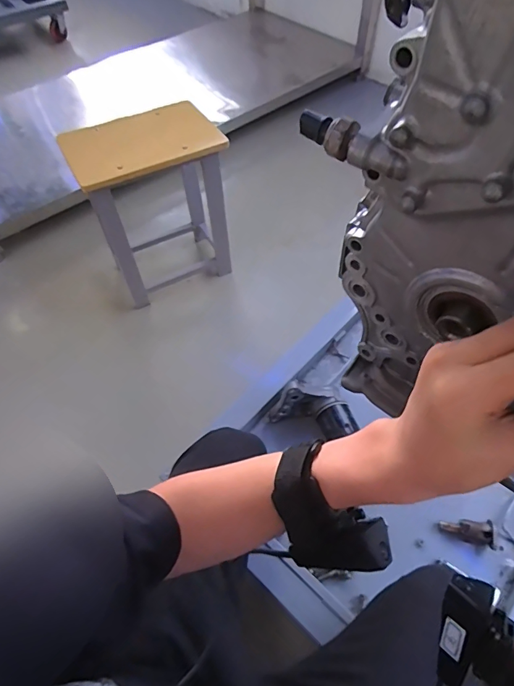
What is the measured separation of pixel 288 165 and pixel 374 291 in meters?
1.341

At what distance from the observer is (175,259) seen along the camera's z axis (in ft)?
4.426

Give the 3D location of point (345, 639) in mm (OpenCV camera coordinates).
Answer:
(109, 367, 531)

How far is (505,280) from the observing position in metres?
0.270

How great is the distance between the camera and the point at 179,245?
133.4 centimetres

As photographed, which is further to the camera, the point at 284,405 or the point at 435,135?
the point at 284,405

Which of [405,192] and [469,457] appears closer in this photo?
[469,457]

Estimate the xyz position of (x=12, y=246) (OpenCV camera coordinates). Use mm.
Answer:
(-777, -305, 1357)

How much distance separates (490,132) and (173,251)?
47.23 inches

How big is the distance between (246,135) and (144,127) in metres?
0.603

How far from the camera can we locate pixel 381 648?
0.487 meters

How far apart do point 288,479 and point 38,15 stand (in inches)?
90.99

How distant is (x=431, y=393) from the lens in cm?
22.4

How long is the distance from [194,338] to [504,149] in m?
1.171

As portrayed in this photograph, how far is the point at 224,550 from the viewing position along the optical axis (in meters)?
0.334

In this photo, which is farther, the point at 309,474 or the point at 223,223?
the point at 223,223

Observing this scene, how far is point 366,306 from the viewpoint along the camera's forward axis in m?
0.401

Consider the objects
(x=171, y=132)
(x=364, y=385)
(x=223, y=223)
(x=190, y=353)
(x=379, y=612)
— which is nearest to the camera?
(x=364, y=385)

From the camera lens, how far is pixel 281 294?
4.701 ft

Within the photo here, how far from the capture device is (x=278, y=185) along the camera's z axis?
63.35 inches

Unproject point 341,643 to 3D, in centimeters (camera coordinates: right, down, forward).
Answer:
(10.4, 37.0, 52.7)

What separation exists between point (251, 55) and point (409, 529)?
6.412ft

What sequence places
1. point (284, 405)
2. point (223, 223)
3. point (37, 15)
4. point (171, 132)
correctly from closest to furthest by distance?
point (284, 405) → point (171, 132) → point (223, 223) → point (37, 15)
